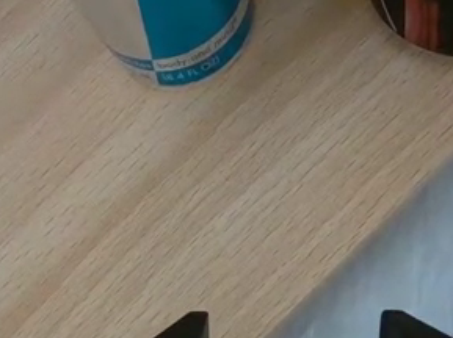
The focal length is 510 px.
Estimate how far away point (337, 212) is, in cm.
14.5
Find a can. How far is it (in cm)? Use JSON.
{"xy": [165, 5], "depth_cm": 13.3}
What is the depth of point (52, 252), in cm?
16.2
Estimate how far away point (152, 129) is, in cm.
16.5
